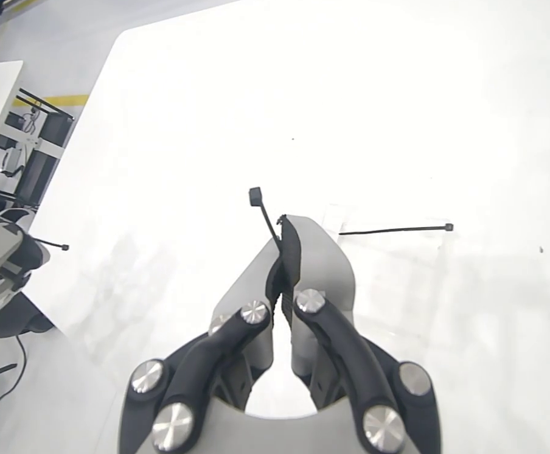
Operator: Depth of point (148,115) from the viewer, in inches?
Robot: It's 19.3 inches away.
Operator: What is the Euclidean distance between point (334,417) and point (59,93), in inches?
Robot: Straight line: 128.0 inches.
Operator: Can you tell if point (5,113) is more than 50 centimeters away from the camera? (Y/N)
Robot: Y
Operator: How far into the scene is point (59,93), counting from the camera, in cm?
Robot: Close to 247.5 centimeters.
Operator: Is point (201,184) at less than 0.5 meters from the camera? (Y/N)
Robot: Y
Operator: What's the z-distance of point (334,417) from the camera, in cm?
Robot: Roughly 5.9 centimeters from the viewpoint.
